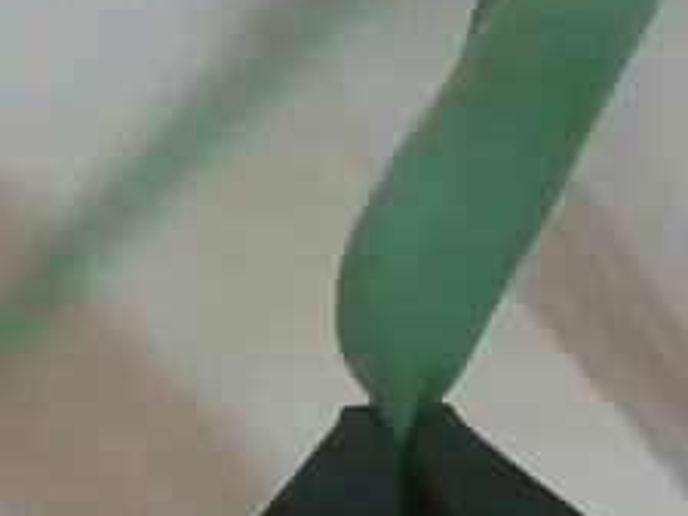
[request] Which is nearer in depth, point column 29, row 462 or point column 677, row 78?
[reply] Point column 29, row 462 is closer.
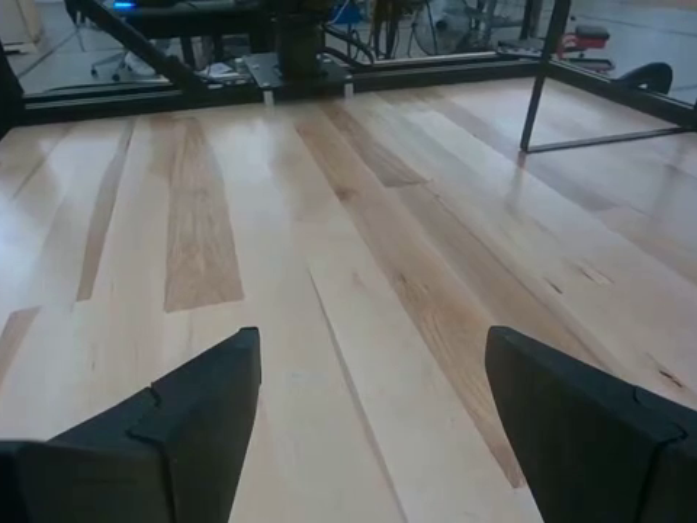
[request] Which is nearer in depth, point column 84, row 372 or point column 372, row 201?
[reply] Point column 84, row 372 is closer.
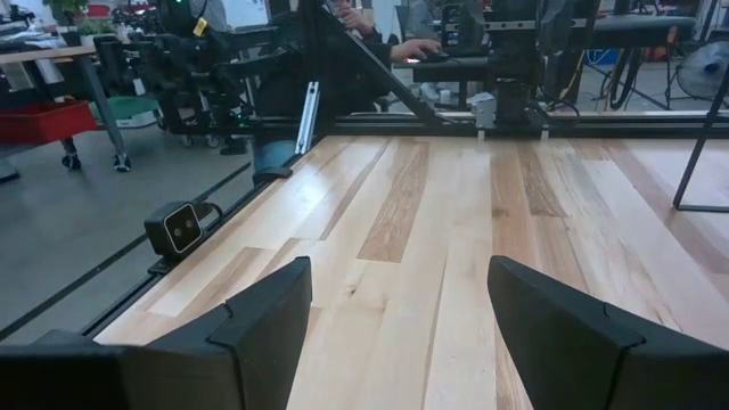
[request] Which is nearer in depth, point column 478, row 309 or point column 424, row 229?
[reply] Point column 478, row 309 is closer.
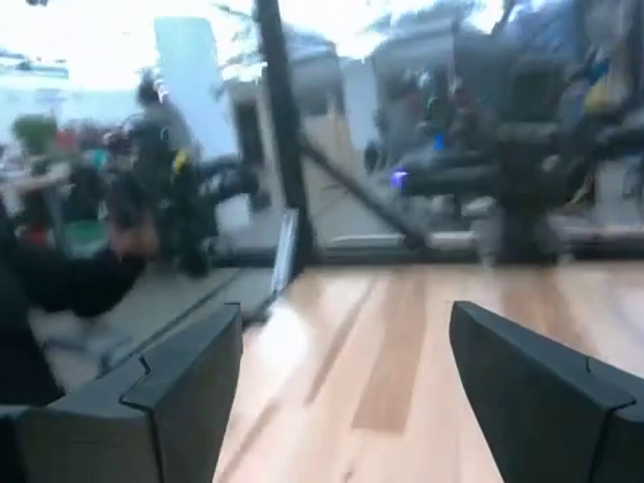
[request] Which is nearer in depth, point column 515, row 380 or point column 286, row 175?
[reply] Point column 515, row 380 is closer.
